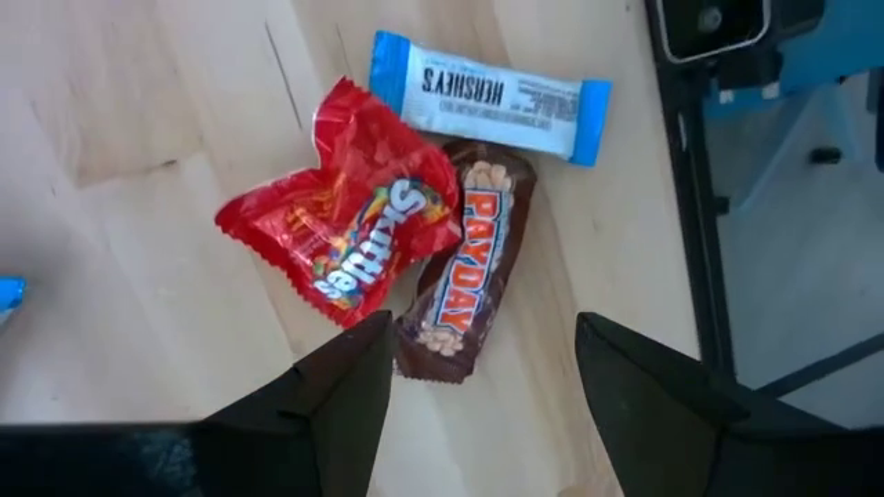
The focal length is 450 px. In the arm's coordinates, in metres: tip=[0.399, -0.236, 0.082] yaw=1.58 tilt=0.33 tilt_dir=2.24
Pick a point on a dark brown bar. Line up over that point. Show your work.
Dark brown bar: at (466, 269)
Going straight down, the gripper lands at: (429, 279)
Error right in the image ~ 0.013 m
Error up in the image ~ 0.005 m
Image right, in the arm's axes = (cos(yaw), sin(yaw)) = (cos(1.58), sin(1.58)) = (-0.009, 1.000)
Image up, in the arm's axes = (-sin(yaw), cos(yaw)) = (-1.000, -0.009)
Move = error right * image right + error up * image up = 0.013 * (-0.009, 1.000) + 0.005 * (-1.000, -0.009) = (-0.005, 0.013) m
New position = tip + move = (0.399, -0.236) + (-0.005, 0.013) = (0.394, -0.223) m
Length of the move = sqrt((-0.005)**2 + 0.013**2) = 0.014 m
Already lined up (within 0.02 m)? 0.014 < 0.02, so yes
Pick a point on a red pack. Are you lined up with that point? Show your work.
Red pack: at (347, 234)
Going straight down, the gripper lands at: (429, 279)
Error right in the image ~ -0.030 m
Error up in the image ~ 0.019 m
Image right, in the arm's axes = (cos(yaw), sin(yaw)) = (cos(1.58), sin(1.58)) = (-0.009, 1.000)
Image up, in the arm's axes = (-sin(yaw), cos(yaw)) = (-1.000, -0.009)
Move = error right * image right + error up * image up = -0.030 * (-0.009, 1.000) + 0.019 * (-1.000, -0.009) = (-0.019, -0.030) m
New position = tip + move = (0.399, -0.236) + (-0.019, -0.030) = (0.380, -0.266) m
Length of the move = sqrt((-0.019)**2 + (-0.030)**2) = 0.036 m
Lined up (within 0.02 m)? 0.036 >= 0.02, so no
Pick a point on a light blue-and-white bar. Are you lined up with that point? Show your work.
Light blue-and-white bar: at (491, 97)
Going straight down, the gripper lands at: (429, 279)
Error right in the image ~ 0.025 m
Error up in the image ~ 0.069 m
Image right, in the arm's axes = (cos(yaw), sin(yaw)) = (cos(1.58), sin(1.58)) = (-0.009, 1.000)
Image up, in the arm's axes = (-sin(yaw), cos(yaw)) = (-1.000, -0.009)
Move = error right * image right + error up * image up = 0.025 * (-0.009, 1.000) + 0.069 * (-1.000, -0.009) = (-0.069, 0.024) m
New position = tip + move = (0.399, -0.236) + (-0.069, 0.024) = (0.330, -0.212) m
Length of the move = sqrt((-0.069)**2 + 0.024**2) = 0.073 m
Lined up (within 0.02 m)? 0.073 >= 0.02, so no
